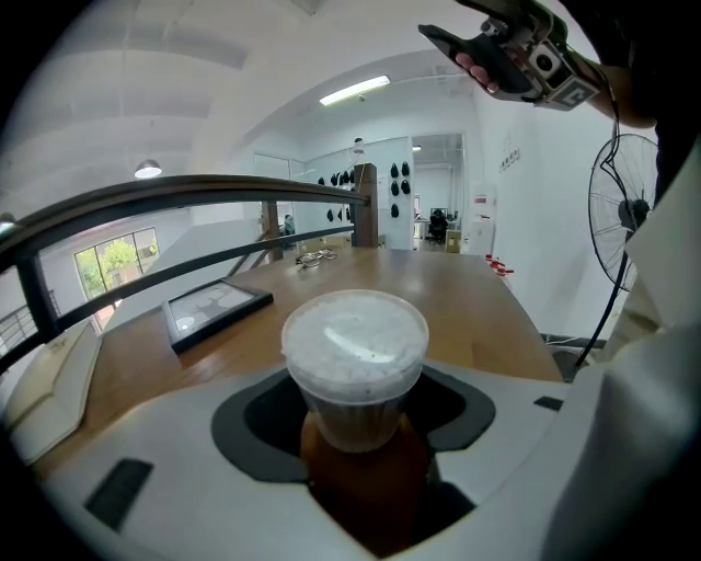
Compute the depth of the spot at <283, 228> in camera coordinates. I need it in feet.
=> 15.7 ft.
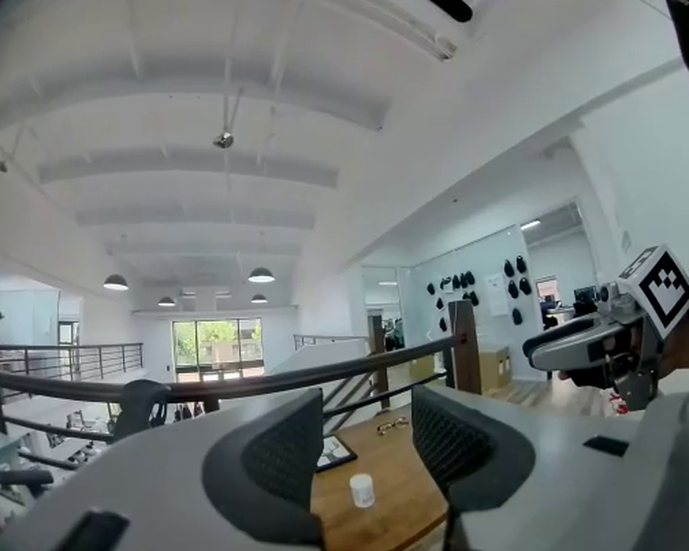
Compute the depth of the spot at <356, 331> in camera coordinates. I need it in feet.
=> 11.9 ft.
